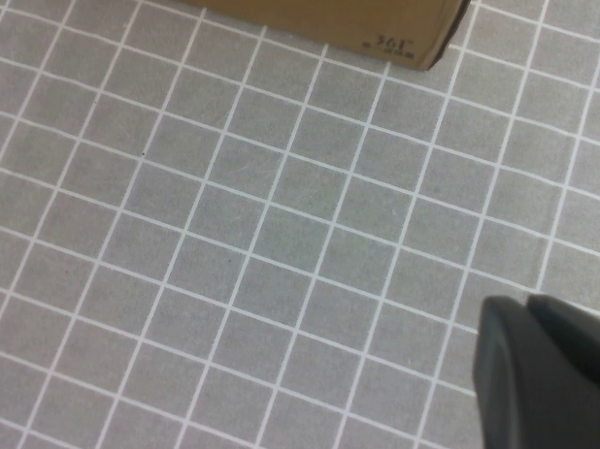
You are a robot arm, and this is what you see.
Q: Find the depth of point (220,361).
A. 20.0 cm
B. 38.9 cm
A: B. 38.9 cm
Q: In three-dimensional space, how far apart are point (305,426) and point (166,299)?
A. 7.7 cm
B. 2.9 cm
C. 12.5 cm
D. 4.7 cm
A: C. 12.5 cm
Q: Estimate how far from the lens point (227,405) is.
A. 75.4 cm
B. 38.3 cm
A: B. 38.3 cm
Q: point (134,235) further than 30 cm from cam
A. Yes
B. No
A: A. Yes
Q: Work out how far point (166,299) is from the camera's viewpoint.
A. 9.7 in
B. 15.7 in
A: B. 15.7 in
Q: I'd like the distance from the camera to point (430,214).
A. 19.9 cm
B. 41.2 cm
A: B. 41.2 cm
